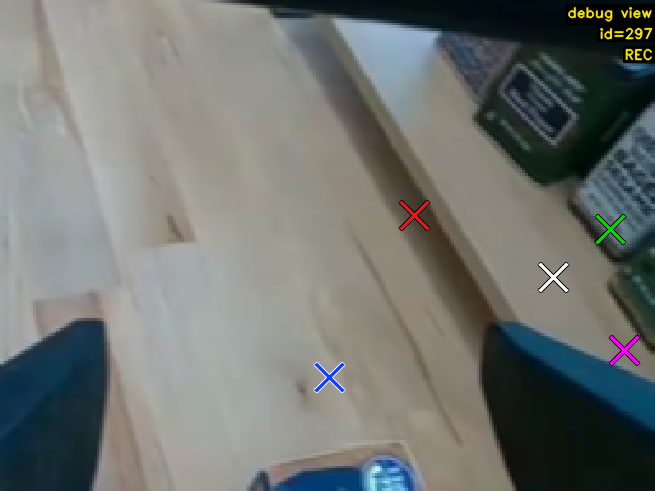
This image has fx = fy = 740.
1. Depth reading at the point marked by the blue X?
354 millimeters
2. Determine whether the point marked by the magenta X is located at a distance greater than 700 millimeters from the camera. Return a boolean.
false
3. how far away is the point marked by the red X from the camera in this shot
440 millimeters
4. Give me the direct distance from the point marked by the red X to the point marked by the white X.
91 millimeters
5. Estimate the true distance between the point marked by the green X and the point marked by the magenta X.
65 millimeters
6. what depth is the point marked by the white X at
379 millimeters
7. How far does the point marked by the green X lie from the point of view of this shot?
394 millimeters
